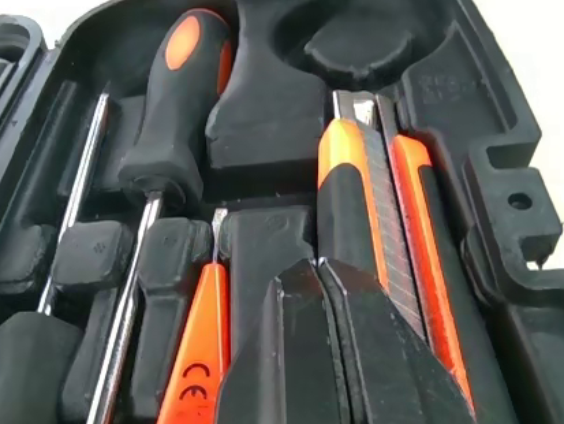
Please verify whether the lens is less than 12 in from the point at 209,240. (yes/no)
yes

For this image, determine the depth of the point at 426,106.
5.7 in

Give me the depth of the point at 3,96.
6.8 in

the depth at the point at 482,361?
3.8 in

Give me the depth of the point at 439,129.
5.4 in

